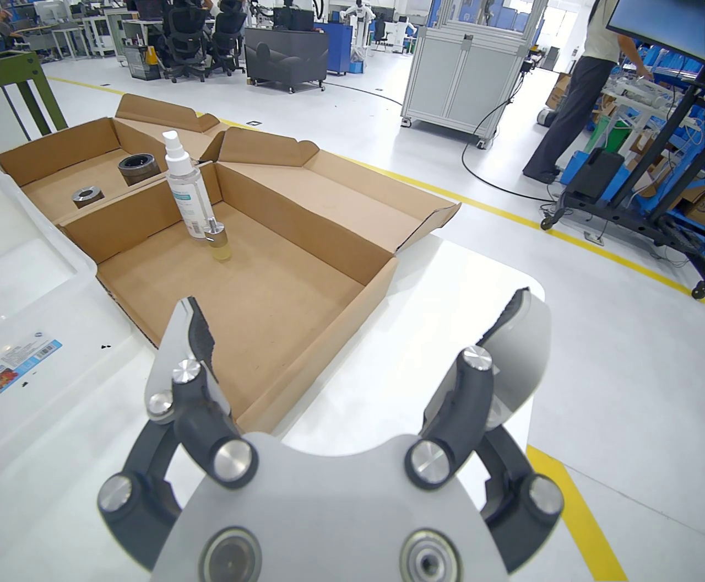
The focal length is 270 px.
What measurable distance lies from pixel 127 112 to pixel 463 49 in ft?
8.988

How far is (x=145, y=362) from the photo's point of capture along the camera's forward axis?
261 mm

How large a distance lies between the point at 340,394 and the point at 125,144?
63.5 centimetres

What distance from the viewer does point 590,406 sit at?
0.885 metres

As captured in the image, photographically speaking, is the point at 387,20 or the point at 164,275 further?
the point at 387,20

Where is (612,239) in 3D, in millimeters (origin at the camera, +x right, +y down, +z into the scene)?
(1814, -287, 1635)

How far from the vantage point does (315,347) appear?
208mm

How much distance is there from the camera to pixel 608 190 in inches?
60.83

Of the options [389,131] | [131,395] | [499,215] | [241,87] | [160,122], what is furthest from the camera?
[241,87]

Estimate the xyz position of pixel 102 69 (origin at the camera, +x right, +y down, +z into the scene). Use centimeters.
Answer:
(-372.3, -331.0, 369.6)

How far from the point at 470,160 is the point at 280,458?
268.7 cm

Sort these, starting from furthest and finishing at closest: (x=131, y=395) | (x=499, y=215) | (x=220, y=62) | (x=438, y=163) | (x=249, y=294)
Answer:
(x=220, y=62) > (x=438, y=163) > (x=499, y=215) > (x=249, y=294) > (x=131, y=395)

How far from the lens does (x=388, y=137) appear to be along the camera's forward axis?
2434 mm

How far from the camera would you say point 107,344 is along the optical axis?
0.255 metres

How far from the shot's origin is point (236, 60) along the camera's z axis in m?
3.766

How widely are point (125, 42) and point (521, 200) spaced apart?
555.2 cm

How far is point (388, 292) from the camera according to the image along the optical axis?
1.101 ft

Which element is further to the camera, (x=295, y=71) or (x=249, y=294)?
(x=295, y=71)

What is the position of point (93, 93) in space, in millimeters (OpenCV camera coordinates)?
(-2866, -2178, 2771)

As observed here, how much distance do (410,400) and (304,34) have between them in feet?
13.448

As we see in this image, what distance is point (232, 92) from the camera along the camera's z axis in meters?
3.053

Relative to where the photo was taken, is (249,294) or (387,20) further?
(387,20)

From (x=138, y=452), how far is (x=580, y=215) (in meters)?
2.538
